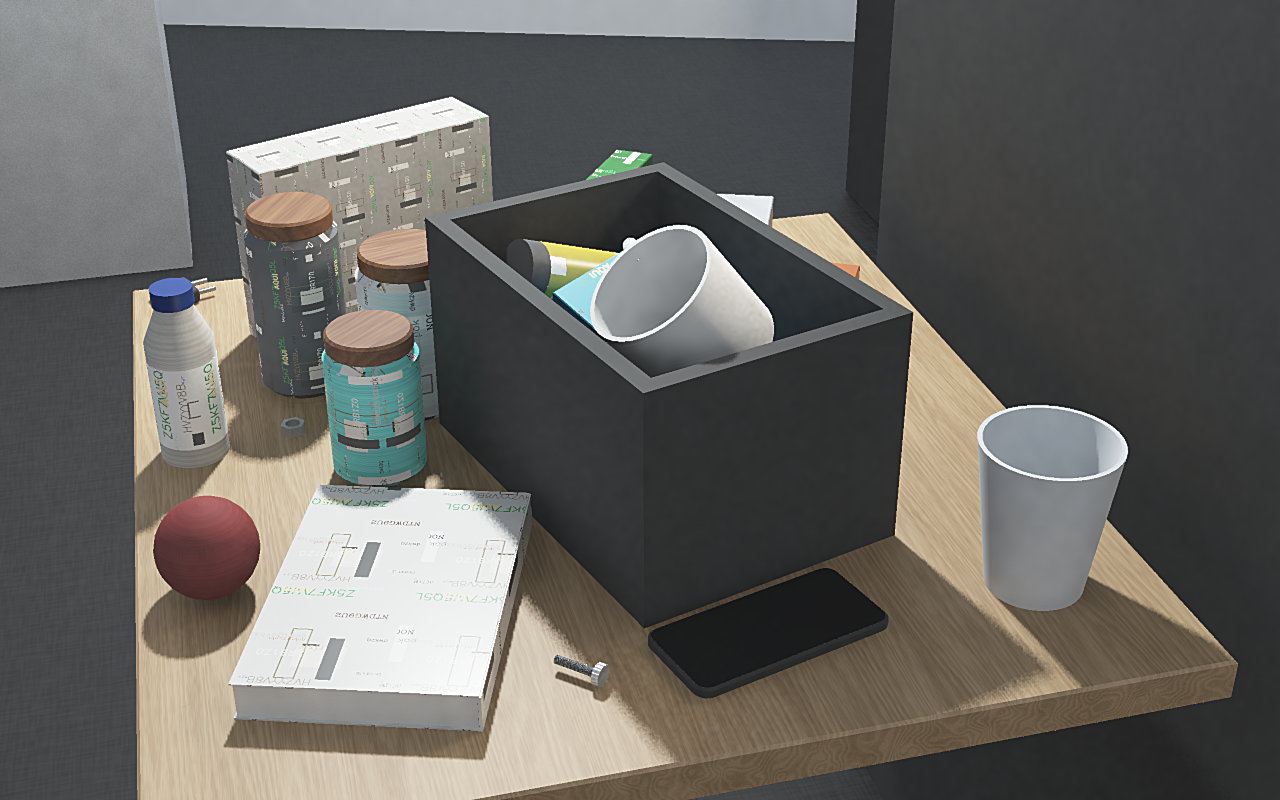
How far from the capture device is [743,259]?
120.6 centimetres

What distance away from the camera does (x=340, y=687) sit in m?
0.976

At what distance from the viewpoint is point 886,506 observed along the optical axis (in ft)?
3.736

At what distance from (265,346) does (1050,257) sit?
61.5cm

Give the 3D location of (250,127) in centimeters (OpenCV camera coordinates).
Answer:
(-85.8, -60.1, 373.4)

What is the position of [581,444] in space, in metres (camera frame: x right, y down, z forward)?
(-0.037, 0.028, 1.076)

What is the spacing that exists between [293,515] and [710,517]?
31.2 centimetres

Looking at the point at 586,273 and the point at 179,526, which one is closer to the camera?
the point at 179,526

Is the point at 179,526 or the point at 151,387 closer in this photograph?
the point at 179,526

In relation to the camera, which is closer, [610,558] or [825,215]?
[610,558]

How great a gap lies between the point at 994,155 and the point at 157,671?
0.785 metres

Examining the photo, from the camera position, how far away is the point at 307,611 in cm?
104.0

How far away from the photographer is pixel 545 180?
11.352ft

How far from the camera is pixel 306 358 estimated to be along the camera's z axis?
4.269 ft

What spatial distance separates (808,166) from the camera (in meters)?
3.521

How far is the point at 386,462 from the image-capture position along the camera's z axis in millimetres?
1195

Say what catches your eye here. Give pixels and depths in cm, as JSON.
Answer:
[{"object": "jar", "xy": [374, 398], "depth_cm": 116.8}, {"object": "cup", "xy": [1042, 512], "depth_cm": 103.3}]

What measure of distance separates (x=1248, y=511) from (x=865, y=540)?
249 mm
